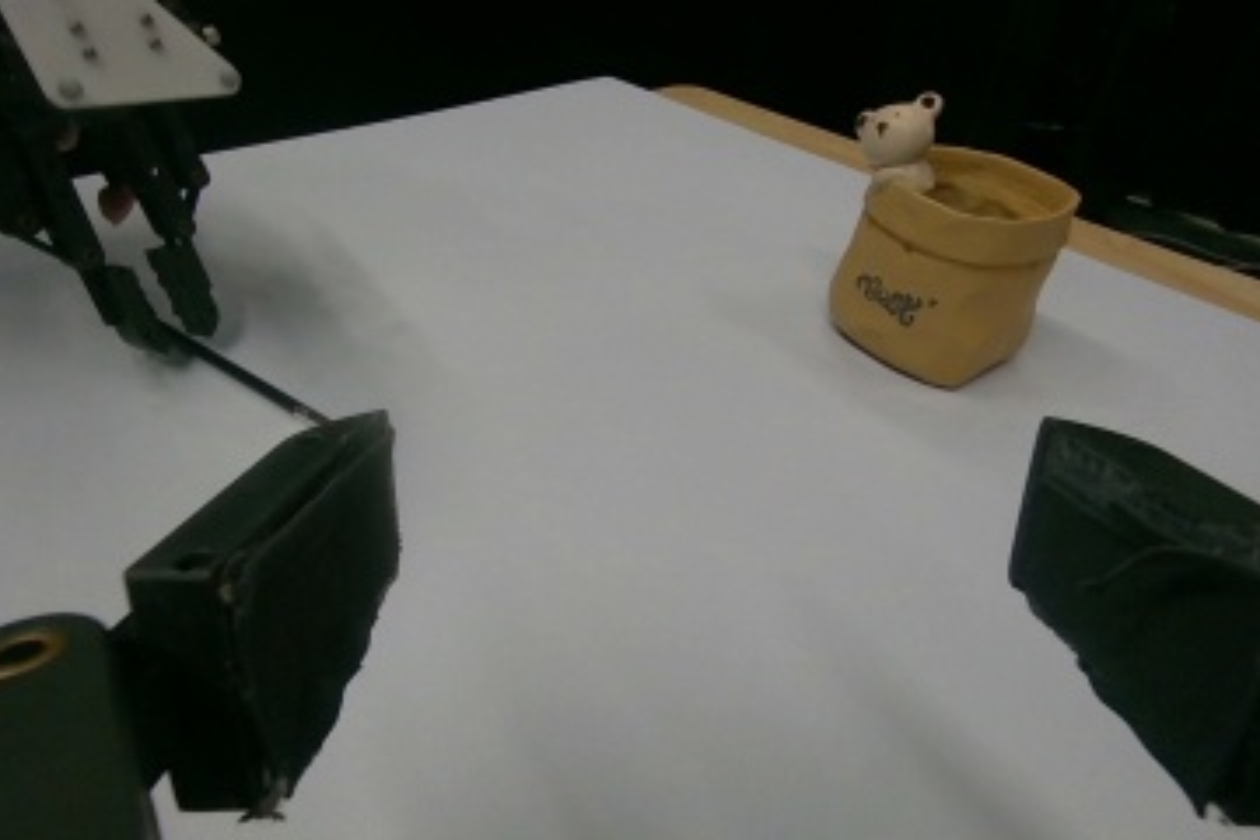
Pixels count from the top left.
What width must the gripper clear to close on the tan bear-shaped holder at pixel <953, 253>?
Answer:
3.0 inches
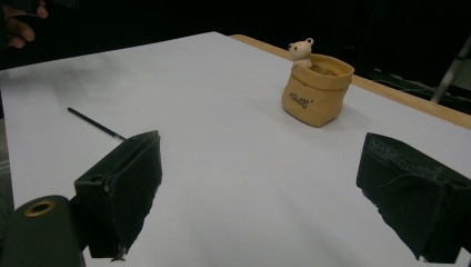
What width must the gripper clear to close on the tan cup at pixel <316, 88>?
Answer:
2.9 inches
